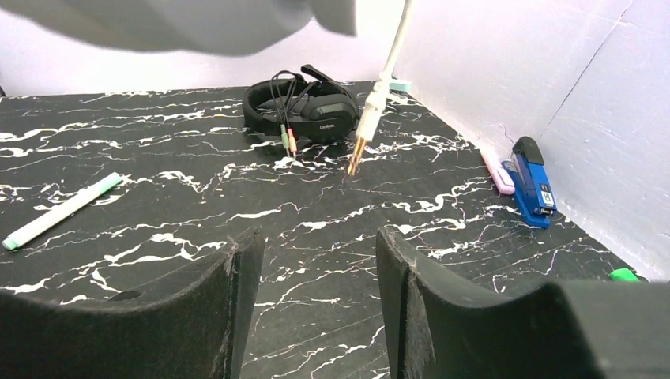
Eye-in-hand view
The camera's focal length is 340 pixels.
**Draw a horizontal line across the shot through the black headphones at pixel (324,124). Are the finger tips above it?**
No

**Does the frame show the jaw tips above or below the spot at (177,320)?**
Above

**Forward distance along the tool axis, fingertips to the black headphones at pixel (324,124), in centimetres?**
Around 31.5 centimetres

